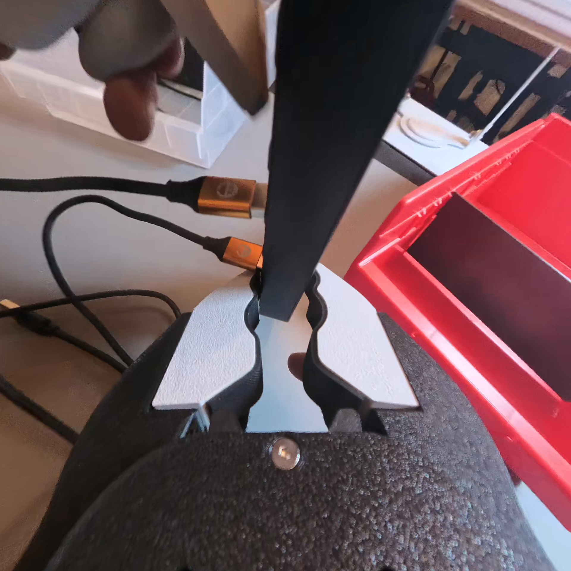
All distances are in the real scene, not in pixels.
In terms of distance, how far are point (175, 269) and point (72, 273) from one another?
0.077 metres

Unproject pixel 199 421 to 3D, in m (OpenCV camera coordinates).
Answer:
(-0.022, 0.036, 0.063)

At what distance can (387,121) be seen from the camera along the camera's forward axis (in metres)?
0.043

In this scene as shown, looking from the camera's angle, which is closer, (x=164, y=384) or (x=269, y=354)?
(x=164, y=384)

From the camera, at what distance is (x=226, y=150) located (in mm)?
294

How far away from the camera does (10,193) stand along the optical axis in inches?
8.51

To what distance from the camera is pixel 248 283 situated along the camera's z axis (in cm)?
11.1

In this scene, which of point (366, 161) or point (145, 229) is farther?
point (145, 229)

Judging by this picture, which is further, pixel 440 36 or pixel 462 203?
pixel 440 36

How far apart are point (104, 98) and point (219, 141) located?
8.40 inches

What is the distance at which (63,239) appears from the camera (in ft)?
0.672

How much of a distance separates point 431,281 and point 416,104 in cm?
37.7

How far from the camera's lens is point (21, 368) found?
15.7 cm

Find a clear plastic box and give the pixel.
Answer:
(185,123)

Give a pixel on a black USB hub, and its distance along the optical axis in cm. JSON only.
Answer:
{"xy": [324, 139], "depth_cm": 4.8}

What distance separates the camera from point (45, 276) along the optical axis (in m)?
0.188

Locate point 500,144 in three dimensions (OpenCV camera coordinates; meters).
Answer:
(0.178, -0.116, 0.198)

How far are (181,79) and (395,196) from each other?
32.8 cm

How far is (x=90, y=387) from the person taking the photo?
0.159 meters
